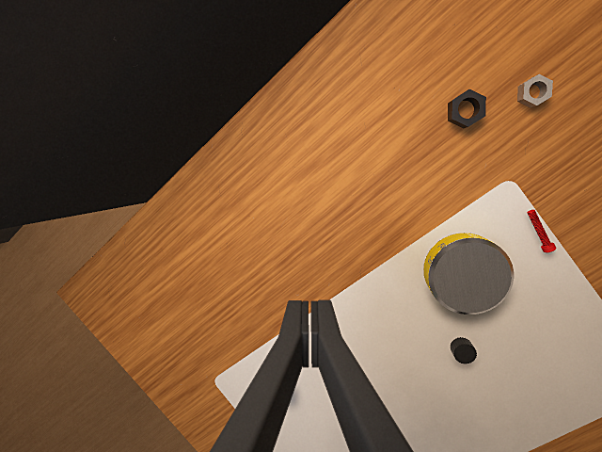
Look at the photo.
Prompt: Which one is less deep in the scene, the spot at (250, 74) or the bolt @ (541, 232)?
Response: the bolt @ (541, 232)

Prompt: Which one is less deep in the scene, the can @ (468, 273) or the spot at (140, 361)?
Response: the can @ (468, 273)

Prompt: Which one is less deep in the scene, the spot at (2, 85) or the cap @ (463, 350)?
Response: the spot at (2, 85)

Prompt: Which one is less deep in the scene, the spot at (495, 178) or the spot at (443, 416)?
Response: the spot at (495, 178)

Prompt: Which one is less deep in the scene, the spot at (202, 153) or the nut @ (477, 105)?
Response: the nut @ (477, 105)

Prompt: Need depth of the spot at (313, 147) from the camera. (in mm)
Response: 388mm

